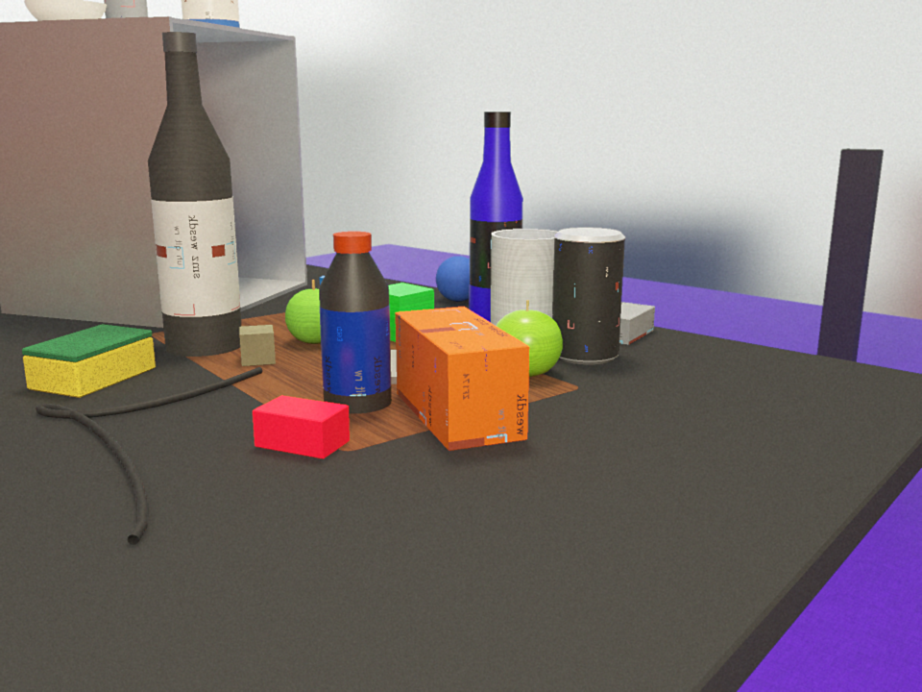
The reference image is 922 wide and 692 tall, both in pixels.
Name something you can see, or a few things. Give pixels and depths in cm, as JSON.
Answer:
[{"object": "bowl", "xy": [64, 9], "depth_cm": 94.5}, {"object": "bottle", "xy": [355, 327], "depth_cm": 66.5}]

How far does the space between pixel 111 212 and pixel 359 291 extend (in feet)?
1.37

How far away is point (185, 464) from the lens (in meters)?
0.59

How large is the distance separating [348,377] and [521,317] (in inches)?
6.72

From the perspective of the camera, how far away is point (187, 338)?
83.5cm

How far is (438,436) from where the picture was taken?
24.76 inches

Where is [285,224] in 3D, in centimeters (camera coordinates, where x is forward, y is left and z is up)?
(115.9, 23.7, 16.4)

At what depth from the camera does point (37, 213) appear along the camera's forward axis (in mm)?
962

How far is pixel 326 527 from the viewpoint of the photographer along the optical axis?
0.50m

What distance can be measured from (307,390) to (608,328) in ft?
0.93

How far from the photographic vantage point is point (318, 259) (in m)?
6.42

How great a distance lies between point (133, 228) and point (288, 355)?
0.24m

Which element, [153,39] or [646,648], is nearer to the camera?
[646,648]

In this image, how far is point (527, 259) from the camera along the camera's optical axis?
0.83 m

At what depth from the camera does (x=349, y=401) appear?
2.235 feet

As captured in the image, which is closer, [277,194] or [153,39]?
[153,39]

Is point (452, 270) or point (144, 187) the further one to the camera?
point (452, 270)

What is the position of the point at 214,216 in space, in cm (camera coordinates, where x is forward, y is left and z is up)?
(81.5, 23.4, 12.3)
